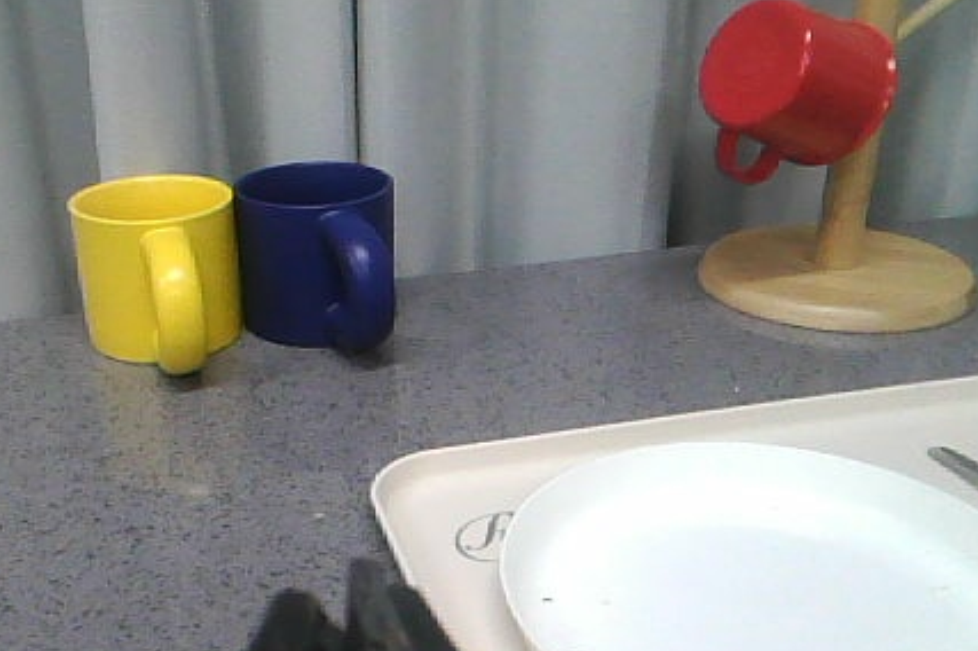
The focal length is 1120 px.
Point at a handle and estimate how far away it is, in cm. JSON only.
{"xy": [168, 253], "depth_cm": 56.3}
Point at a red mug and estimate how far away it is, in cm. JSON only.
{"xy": [800, 79], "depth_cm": 54.0}
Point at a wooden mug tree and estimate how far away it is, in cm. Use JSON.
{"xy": [834, 276], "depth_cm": 64.9}
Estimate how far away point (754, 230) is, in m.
0.725
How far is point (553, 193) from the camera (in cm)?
70.8
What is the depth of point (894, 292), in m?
0.622
